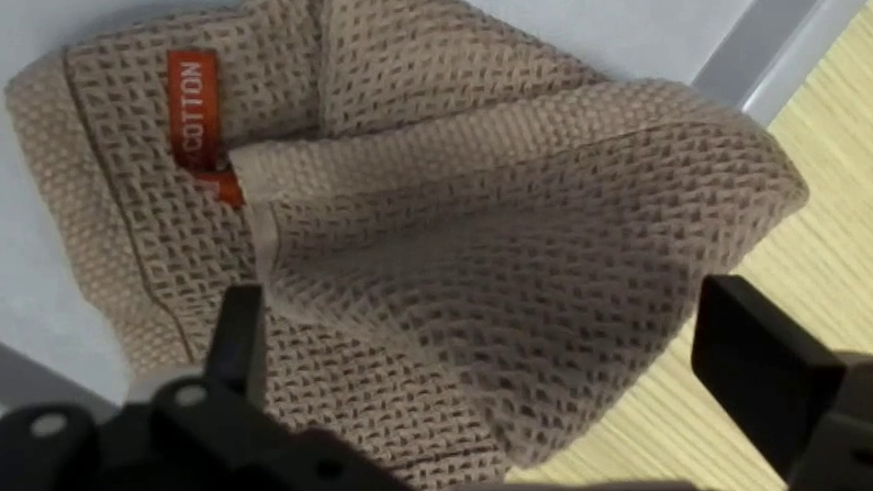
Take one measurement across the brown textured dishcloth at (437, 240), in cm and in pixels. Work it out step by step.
Physical size: about 16.3 cm
Endpoints: (25, 70), (671, 337)
Apparent size = sqrt((671 - 25)^2 + (337 - 70)^2) = 699 px
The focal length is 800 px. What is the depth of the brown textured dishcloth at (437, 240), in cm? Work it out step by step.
Distance from the camera = focal length * physical size / apparent size = 800 * 16.3 / 699 = 18.7 cm
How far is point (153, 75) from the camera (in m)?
0.201
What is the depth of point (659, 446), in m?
0.278
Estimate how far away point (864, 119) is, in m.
0.251
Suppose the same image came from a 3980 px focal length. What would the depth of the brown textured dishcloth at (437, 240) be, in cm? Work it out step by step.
Distance from the camera = focal length * physical size / apparent size = 3980 * 16.3 / 699 = 92.8 cm
